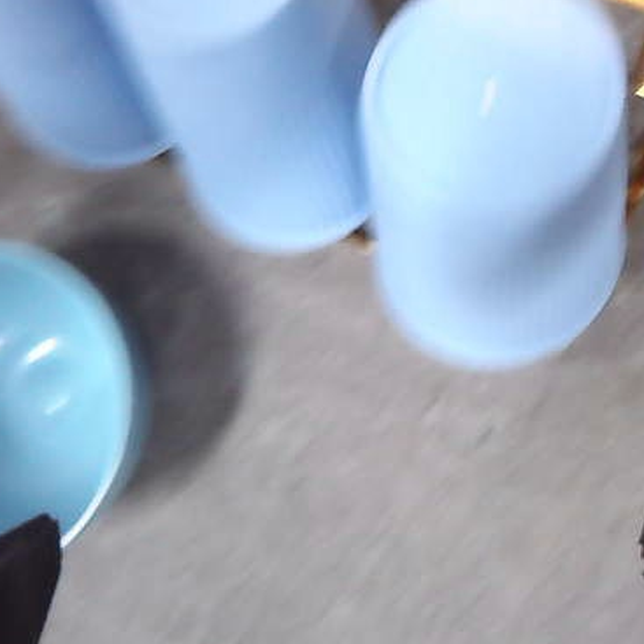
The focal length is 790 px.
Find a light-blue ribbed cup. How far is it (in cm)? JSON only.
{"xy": [495, 83], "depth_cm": 16.7}
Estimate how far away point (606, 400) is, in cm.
29.5
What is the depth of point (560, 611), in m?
0.293
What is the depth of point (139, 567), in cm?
32.8
